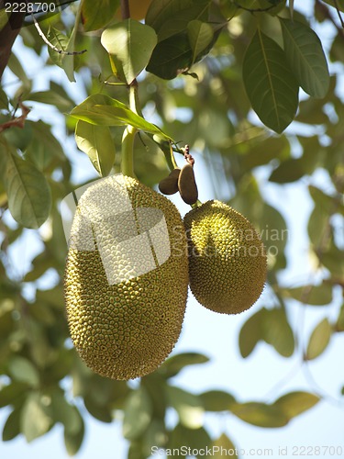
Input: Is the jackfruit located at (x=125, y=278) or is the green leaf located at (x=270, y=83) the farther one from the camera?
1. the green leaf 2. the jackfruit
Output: 1
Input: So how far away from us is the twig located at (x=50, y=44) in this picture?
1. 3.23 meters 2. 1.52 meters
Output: 2
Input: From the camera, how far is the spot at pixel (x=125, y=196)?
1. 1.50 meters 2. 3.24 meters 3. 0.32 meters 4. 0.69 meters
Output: 1
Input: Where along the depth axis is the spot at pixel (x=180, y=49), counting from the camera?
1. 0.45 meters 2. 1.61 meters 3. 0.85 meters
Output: 2
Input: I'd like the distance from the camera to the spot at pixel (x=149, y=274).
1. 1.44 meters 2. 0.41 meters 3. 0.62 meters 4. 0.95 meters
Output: 1
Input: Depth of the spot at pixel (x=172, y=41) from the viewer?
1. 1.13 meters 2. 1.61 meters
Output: 2
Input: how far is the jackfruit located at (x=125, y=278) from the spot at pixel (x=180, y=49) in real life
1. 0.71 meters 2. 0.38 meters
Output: 2
